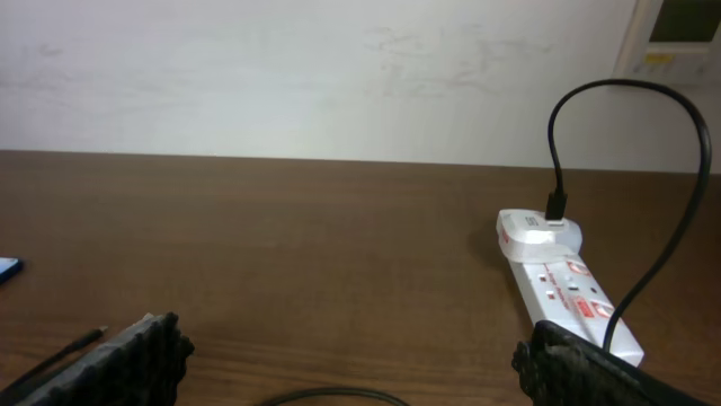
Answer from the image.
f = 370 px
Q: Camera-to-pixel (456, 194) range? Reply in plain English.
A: It's about 52.8 centimeters away.
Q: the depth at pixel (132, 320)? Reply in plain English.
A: That's 32.2 centimeters.
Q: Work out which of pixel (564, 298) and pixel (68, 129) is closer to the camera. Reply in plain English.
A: Going with pixel (564, 298).
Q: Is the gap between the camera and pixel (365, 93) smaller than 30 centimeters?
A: No
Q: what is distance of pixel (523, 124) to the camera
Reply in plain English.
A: I'd say 57.4 centimeters.
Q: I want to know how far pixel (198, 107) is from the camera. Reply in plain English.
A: Around 60.8 centimeters.
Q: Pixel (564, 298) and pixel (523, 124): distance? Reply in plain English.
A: It's about 34.3 centimeters.
